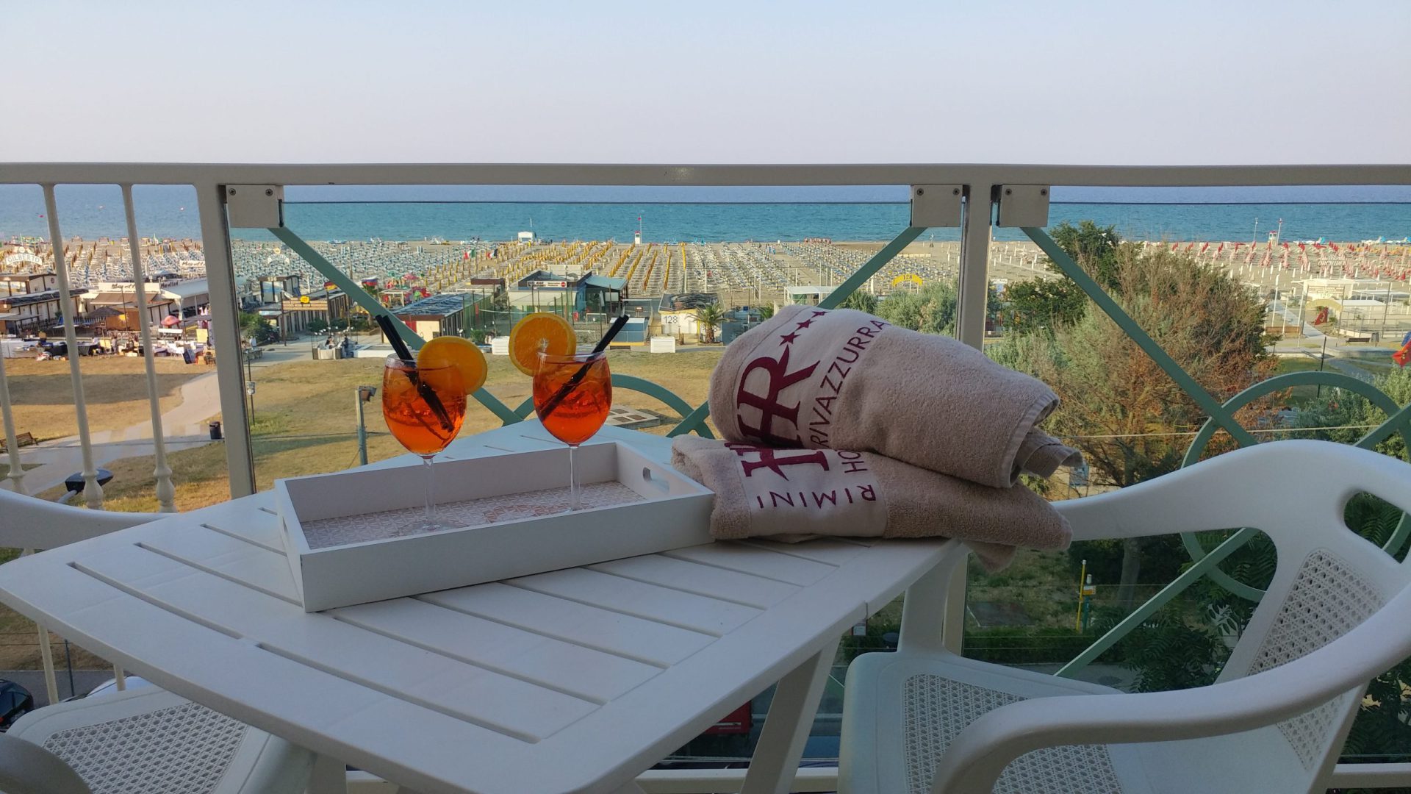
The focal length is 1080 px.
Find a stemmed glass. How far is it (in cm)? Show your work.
Pixel: (423, 421)
Endpoints: (415, 362), (432, 530)
Span in pixels = sqrt((432 - 415)^2 + (530 - 362)^2) = 169 px
Real span ≈ 16.7 cm
Depth = focal length * real span / span in pixels = 1080 * 16.7 / 169 = 106.7 cm
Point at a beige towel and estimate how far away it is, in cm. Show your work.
Pixel: (861, 498)
Endpoints: (672, 461), (1070, 531)
Span in pixels = sqrt((1070 - 672)^2 + (531 - 461)^2) = 404 px
Real span ≈ 41.8 cm
Depth = focal length * real span / span in pixels = 1080 * 41.8 / 404 = 111.7 cm
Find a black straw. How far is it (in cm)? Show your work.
Pixel: (412, 372)
Endpoints: (380, 314), (450, 430)
Span in pixels = sqrt((450 - 380)^2 + (430 - 314)^2) = 135 px
Real span ≈ 13.5 cm
Depth = focal length * real span / span in pixels = 1080 * 13.5 / 135 = 108.0 cm
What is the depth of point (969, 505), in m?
1.117
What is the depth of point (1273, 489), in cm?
127.5
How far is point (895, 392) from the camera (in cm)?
118.1
